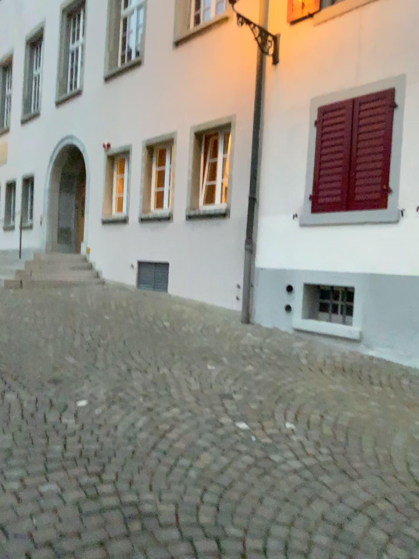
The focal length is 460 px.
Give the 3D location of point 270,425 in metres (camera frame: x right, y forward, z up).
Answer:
(0.46, 3.43, -1.13)

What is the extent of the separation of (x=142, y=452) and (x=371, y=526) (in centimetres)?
135

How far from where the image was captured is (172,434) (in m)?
3.15

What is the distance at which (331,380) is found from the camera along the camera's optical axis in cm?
467

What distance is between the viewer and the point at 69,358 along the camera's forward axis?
15.9 ft

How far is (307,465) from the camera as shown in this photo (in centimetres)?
285

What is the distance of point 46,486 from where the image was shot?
2.36m

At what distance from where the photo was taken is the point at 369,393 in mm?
4312

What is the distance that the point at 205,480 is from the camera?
2574 millimetres

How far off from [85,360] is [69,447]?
204 centimetres

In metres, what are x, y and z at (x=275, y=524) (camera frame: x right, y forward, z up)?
(0.32, 2.22, -1.20)

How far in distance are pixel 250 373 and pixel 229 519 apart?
2.52m

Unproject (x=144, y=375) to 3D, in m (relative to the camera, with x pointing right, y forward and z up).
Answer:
(-0.62, 4.43, -0.98)

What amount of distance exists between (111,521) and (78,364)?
8.76ft

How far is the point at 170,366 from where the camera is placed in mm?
4738

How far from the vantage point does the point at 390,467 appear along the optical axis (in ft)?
9.48
